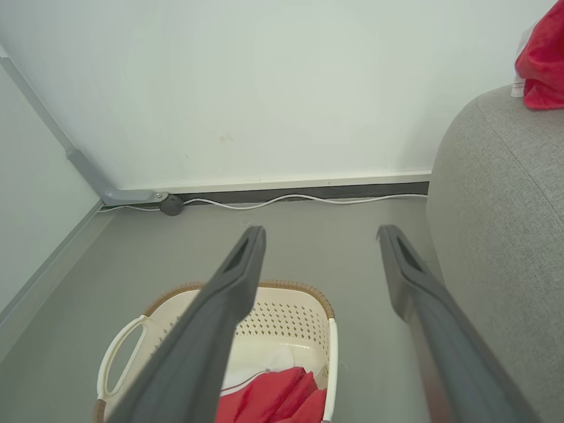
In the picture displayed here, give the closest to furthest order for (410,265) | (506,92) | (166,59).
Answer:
(410,265) → (506,92) → (166,59)

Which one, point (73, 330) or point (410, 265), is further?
point (73, 330)

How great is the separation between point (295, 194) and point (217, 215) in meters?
0.195

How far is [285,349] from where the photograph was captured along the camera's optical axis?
0.451 m

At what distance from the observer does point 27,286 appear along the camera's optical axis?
23.80 inches

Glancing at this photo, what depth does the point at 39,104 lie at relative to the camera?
2.103 ft

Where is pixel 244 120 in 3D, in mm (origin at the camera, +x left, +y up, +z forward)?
(73, 182, 598)

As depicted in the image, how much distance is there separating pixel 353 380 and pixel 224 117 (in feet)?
1.694

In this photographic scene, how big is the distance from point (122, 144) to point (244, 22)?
396 mm

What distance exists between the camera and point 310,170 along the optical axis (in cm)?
65.2

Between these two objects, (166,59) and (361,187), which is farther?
(361,187)

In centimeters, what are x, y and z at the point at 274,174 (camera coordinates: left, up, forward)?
(1.5, 8.4, 68.0)

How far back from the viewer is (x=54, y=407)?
1.561ft

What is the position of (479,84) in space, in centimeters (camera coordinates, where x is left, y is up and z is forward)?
(-33.7, 21.6, 46.2)

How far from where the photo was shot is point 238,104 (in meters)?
0.577

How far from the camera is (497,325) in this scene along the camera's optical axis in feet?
0.734

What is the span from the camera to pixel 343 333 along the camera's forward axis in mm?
445

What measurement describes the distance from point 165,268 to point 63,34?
46.8 cm

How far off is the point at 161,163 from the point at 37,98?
10.47 inches

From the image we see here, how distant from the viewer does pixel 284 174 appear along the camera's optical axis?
0.672 metres

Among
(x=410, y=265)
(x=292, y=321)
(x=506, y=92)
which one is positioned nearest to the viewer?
(x=410, y=265)

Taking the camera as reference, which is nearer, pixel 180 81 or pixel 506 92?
pixel 506 92

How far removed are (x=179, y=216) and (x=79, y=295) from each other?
258 mm
